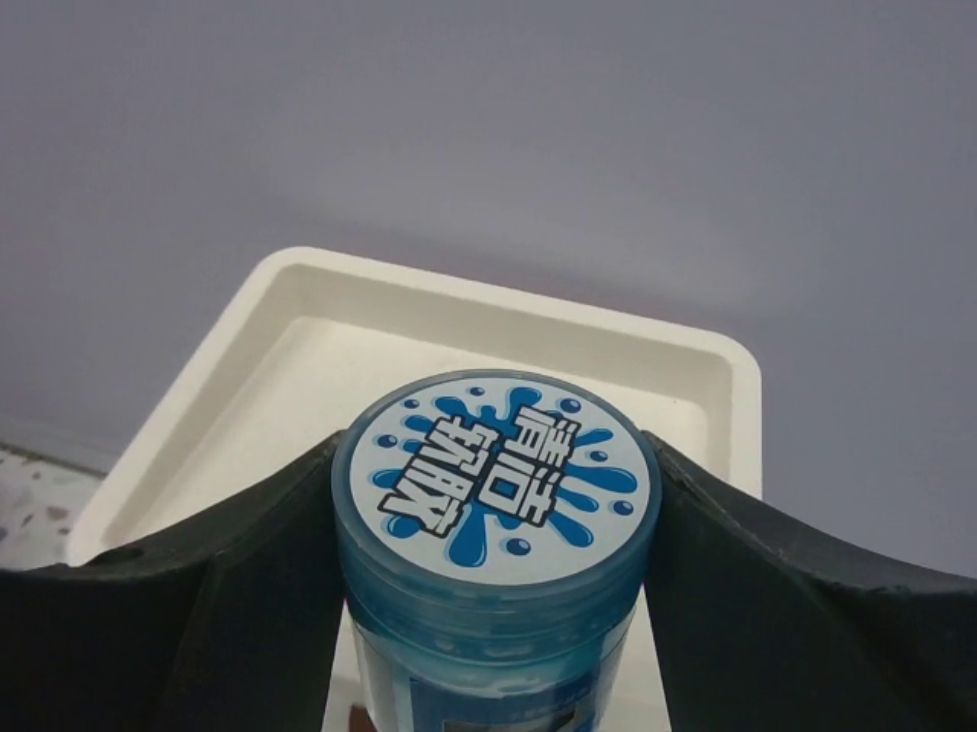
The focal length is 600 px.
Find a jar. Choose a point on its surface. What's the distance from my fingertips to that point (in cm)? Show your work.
Where the fingertips would meet: at (494, 447), depth ≈ 14.9 cm
Jar: at (496, 494), depth ≈ 10.7 cm
Forward = object depth - fingertip depth = 10.7 - 14.9 = -4.2 cm
Right of the fingertips ≈ 0.1 cm
Down from the fingertips ≈ 0.3 cm
Distance = √(forward² + right² + down²) = √((-4.2)² + 0.1² + 0.3²) = 4.2 cm
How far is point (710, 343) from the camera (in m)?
0.305
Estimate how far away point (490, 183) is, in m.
0.294
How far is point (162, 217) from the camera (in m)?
0.351
